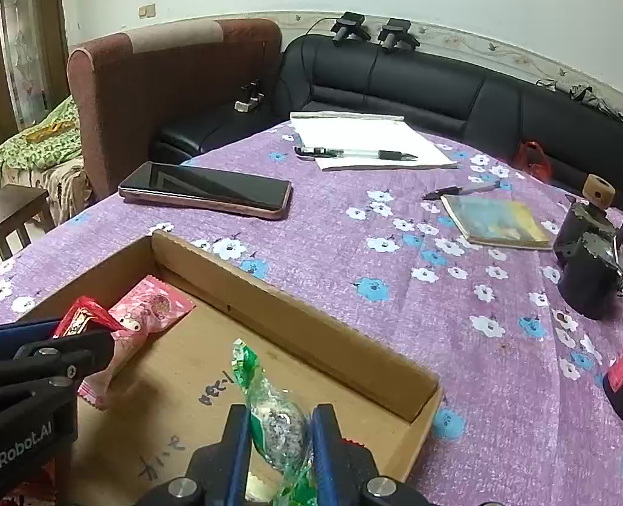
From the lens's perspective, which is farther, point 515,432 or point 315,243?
point 315,243

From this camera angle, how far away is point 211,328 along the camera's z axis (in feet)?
0.706

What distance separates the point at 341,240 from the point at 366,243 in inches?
0.81

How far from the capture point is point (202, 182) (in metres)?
0.347

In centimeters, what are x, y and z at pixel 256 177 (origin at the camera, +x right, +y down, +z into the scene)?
(-5.4, -7.7, 37.1)

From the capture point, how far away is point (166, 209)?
320mm

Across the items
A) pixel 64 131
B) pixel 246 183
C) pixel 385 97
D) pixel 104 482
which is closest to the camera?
pixel 104 482

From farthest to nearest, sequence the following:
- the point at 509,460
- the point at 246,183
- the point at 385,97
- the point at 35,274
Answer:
the point at 385,97 → the point at 246,183 → the point at 35,274 → the point at 509,460

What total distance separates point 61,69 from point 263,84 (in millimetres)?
2201

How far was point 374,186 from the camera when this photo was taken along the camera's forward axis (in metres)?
0.397

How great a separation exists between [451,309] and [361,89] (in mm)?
1270

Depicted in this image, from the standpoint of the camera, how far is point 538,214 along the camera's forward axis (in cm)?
37.5

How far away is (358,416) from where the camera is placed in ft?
0.572

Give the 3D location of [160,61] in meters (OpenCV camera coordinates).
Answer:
(-0.503, -0.700, 1.109)

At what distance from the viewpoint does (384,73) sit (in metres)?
1.262

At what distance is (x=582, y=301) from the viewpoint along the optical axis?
0.253 metres

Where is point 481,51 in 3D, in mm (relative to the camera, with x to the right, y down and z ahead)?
(686, -843, 1232)

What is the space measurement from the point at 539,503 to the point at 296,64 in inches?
62.03

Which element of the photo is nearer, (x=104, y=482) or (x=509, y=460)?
(x=104, y=482)

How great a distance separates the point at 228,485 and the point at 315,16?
1.847m

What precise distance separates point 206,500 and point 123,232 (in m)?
0.278

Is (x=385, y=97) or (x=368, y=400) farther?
(x=385, y=97)

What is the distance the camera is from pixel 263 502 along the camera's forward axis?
0.131m
